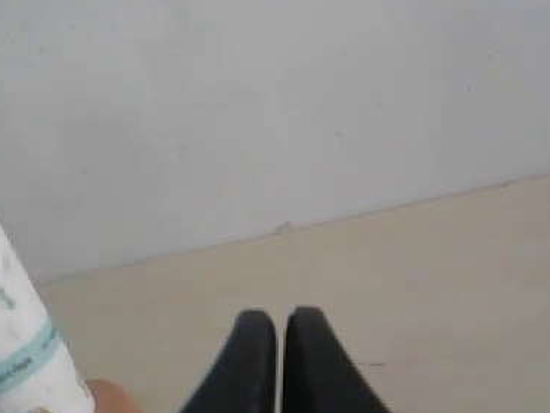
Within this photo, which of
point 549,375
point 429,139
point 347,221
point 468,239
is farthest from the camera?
point 347,221

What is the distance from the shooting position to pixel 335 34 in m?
0.650

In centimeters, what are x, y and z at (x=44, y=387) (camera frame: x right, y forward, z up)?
(-15.2, 49.5, -11.9)

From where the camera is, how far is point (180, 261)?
31.09 inches

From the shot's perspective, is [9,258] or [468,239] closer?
[9,258]

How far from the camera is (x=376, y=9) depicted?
2.074 ft

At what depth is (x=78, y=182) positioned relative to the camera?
78.4 cm

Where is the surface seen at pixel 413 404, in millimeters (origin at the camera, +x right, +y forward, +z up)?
(87, 464, -124)

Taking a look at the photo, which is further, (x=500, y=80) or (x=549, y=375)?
(x=500, y=80)

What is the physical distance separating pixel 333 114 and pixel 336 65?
0.048 meters

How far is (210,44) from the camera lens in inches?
26.75

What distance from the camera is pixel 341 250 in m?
0.687

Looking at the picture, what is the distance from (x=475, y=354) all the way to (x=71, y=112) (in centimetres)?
46.9

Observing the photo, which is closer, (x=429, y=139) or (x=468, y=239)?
(x=468, y=239)

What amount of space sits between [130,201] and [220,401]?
0.710 meters

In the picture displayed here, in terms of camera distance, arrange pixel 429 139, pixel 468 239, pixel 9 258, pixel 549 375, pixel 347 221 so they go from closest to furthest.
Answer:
pixel 549 375 → pixel 9 258 → pixel 468 239 → pixel 429 139 → pixel 347 221

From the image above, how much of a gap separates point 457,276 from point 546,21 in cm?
23.1

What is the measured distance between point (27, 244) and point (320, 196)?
34.9 cm

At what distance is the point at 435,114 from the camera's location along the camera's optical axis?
2.189 ft

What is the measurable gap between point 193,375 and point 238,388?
0.503 m

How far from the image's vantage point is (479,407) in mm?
442

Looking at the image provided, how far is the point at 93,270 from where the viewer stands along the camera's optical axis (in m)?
0.837

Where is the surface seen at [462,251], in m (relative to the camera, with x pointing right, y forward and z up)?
(0.157, 0.611, -0.037)
